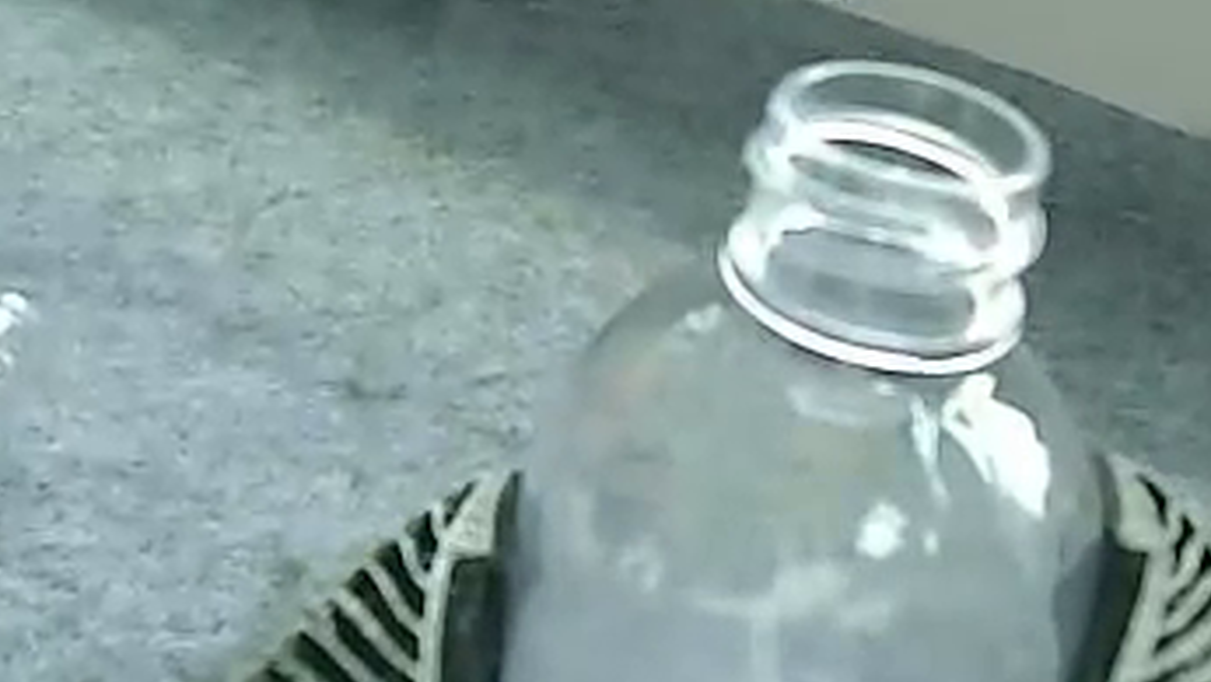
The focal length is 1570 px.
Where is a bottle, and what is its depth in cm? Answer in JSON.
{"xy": [810, 501], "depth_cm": 10.7}
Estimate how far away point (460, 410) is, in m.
0.309
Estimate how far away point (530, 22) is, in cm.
44.4
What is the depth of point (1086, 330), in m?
0.375
